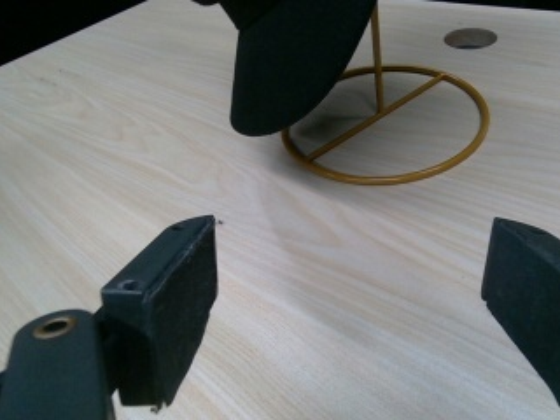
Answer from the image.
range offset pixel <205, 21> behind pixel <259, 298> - 32.8 cm.
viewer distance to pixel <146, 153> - 33.3 cm.
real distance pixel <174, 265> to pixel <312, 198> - 18.3 cm.
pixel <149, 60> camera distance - 47.7 cm.
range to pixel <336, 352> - 17.7 cm.
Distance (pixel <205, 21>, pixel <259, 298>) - 46.0 cm.
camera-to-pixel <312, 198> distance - 25.2 cm.
